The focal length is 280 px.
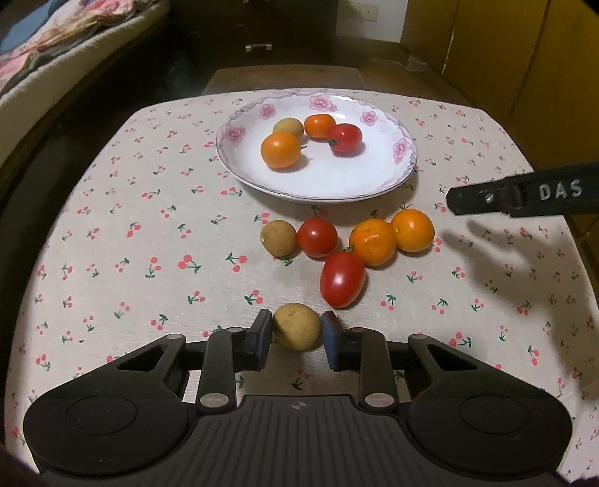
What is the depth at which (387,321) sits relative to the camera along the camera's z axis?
183 millimetres

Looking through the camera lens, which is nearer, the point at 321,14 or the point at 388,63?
the point at 321,14

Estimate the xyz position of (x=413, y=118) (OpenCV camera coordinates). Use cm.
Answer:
(16.0, -18.7, 33.2)

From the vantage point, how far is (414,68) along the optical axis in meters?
1.075

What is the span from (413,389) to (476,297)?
152 mm

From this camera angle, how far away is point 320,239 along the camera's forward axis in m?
0.192

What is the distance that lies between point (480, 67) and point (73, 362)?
1.195 metres

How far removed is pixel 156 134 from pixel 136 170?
74mm

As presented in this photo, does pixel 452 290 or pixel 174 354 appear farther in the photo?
pixel 452 290

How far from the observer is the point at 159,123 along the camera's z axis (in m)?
0.323

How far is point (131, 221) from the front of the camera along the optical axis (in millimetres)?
223

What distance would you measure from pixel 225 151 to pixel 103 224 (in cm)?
13.7

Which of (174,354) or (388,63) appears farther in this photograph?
(388,63)

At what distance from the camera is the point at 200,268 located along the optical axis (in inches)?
7.92

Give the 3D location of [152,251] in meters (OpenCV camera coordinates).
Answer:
(-0.119, -0.001, 0.207)

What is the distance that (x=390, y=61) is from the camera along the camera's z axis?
1.196 m

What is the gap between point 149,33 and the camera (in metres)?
0.501
